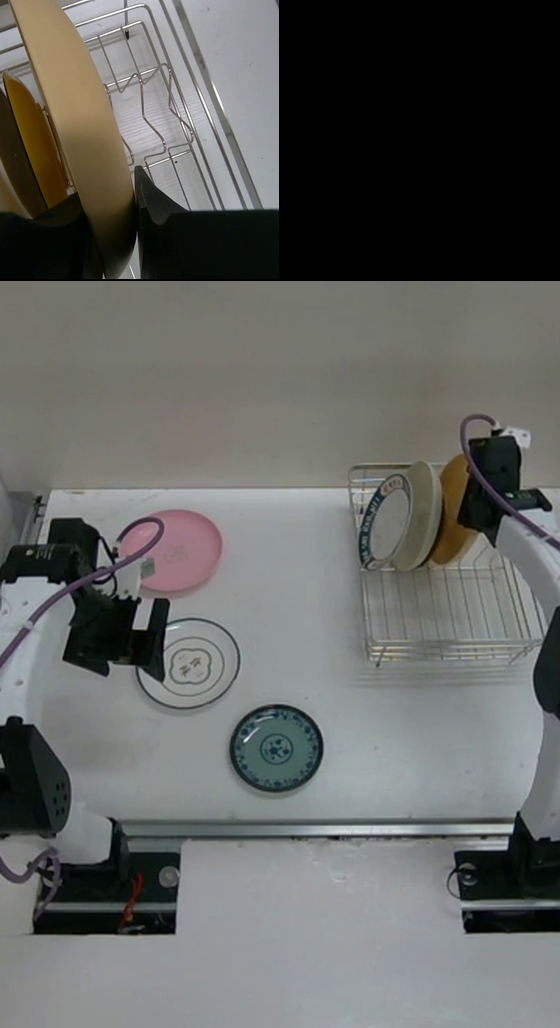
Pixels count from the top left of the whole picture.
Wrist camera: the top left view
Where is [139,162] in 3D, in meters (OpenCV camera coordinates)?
(-0.001, 0.030, 0.297)

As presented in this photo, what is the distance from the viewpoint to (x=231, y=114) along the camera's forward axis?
0.308 metres

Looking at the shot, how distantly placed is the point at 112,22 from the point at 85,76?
0.262 metres

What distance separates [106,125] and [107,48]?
0.819 feet

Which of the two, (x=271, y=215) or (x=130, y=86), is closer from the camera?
(x=271, y=215)

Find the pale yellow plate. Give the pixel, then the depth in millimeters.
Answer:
(84, 146), 76 millimeters

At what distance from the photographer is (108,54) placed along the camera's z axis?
0.990 feet

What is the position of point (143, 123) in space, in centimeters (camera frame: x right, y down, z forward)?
(0.5, -2.1, 30.0)

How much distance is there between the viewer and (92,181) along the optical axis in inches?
3.08

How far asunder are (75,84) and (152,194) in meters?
0.052

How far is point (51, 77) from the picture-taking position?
0.235 ft

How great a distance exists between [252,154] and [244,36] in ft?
0.524

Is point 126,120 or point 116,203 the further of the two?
point 126,120

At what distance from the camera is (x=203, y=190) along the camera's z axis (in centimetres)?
29.9

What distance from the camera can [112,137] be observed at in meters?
0.084

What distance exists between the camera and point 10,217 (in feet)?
0.106

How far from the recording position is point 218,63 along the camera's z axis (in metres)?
0.310

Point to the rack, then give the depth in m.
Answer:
(164, 116), 0.302 m

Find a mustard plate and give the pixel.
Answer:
(31, 133)

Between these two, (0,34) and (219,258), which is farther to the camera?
(0,34)
